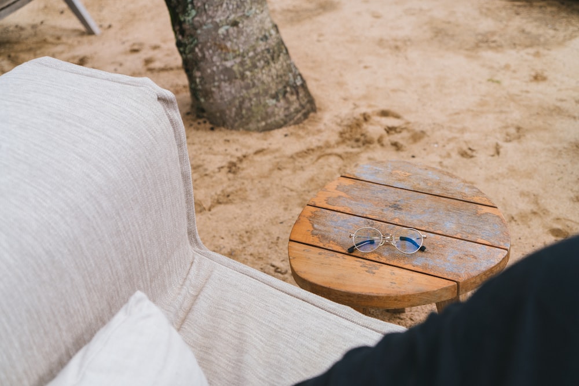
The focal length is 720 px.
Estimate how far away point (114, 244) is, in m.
1.139
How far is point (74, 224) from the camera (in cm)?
107.4
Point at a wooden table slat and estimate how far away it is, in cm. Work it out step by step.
Location: (427, 263)
Opposite edges: (295, 224), (499, 269)
Span in the image = √((499 − 295)² + (269 − 224)²) = 209 px
Real span ≈ 38.8 cm
Distance from the camera = focal length × real span / span in the image = 720 × 38.8 / 209 = 133.7 cm
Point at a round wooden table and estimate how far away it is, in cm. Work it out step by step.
Location: (391, 209)
Opposite edges: (288, 246), (507, 232)
Span in the image = √((507 − 288)² + (246 − 232)²) = 219 px
Real span ≈ 41.6 cm
Distance from the camera = focal length × real span / span in the image = 720 × 41.6 / 219 = 136.8 cm
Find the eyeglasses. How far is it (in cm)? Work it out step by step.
Location: (396, 239)
Opposite edges: (352, 239), (423, 240)
Span in the image = √((423 − 352)² + (240 − 239)²) = 71 px
Real span ≈ 13.5 cm
Distance from the camera = focal length × real span / span in the image = 720 × 13.5 / 71 = 136.9 cm
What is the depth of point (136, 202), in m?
1.181
